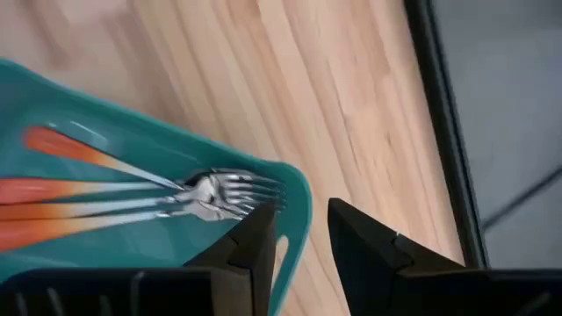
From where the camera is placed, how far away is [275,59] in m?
0.25

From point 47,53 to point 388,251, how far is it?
0.789ft

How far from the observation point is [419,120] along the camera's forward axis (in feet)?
1.05

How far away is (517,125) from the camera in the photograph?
1.335 ft

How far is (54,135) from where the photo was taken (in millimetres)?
195

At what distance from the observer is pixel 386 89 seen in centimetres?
29.8

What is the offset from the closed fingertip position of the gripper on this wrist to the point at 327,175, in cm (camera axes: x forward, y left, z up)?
(17.4, -3.7, 0.3)

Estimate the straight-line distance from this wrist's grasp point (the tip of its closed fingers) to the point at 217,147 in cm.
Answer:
12.2

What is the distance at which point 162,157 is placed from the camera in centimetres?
21.8

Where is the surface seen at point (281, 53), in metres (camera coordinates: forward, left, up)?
(0.252, -0.002, 0.095)

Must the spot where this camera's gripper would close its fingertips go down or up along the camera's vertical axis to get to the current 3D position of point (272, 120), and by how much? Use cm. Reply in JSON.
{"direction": "up", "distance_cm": 5.4}

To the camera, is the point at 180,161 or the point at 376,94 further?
the point at 376,94

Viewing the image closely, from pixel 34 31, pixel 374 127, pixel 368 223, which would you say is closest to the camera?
pixel 368 223

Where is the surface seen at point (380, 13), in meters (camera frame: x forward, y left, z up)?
(0.285, -0.103, 0.148)

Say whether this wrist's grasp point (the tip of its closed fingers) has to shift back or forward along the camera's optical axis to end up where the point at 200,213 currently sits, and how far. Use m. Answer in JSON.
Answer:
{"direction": "forward", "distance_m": 0.118}

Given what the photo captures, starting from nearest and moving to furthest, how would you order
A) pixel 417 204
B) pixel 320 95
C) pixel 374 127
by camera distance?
pixel 320 95 → pixel 374 127 → pixel 417 204

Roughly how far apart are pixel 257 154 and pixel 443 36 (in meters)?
0.26

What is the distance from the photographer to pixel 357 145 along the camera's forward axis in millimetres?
293

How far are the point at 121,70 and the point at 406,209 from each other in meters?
0.31

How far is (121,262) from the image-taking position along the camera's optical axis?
0.22m

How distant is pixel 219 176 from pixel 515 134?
17.12 inches

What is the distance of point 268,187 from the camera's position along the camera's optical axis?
0.729 feet

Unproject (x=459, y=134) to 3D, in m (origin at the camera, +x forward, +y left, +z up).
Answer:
(0.323, -0.207, 0.029)

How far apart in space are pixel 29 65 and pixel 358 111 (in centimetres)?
26.8

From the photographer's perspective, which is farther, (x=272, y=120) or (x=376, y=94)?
(x=376, y=94)

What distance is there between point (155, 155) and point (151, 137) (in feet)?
0.05

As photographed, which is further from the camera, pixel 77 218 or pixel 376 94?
pixel 376 94
